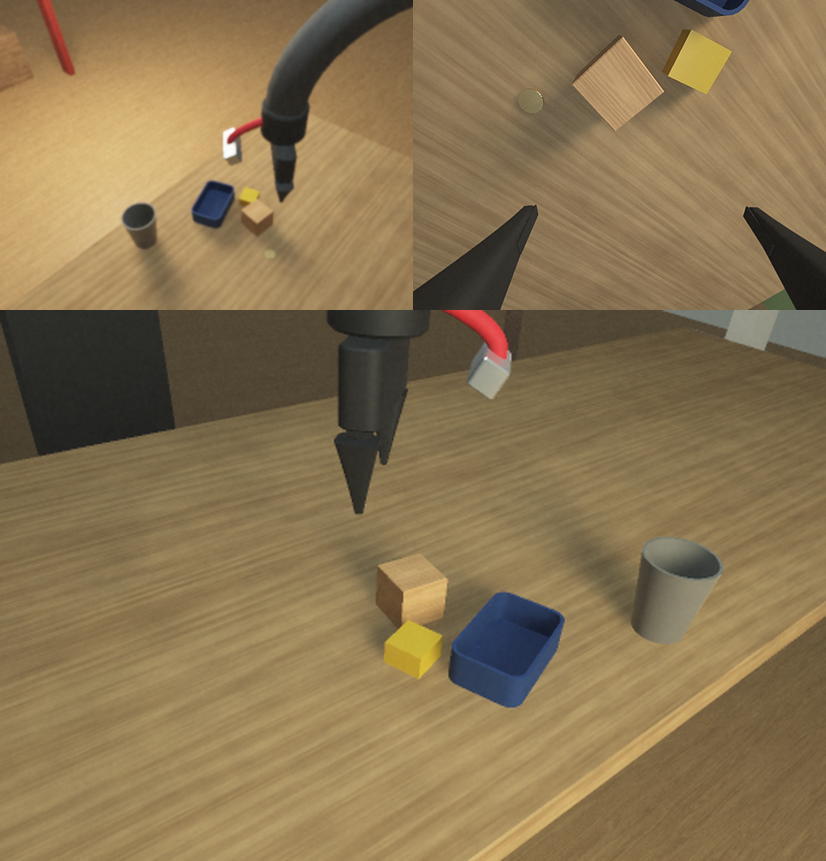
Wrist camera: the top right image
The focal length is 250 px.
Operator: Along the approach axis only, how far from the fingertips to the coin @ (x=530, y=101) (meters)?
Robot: 0.119m
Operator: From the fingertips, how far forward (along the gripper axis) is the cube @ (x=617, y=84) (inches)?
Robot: 3.2in
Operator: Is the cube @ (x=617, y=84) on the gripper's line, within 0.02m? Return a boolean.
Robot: false
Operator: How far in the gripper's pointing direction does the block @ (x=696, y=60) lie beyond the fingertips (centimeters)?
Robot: 10.8cm
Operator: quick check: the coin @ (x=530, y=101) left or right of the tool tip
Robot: left
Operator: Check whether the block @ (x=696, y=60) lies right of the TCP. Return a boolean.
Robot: true
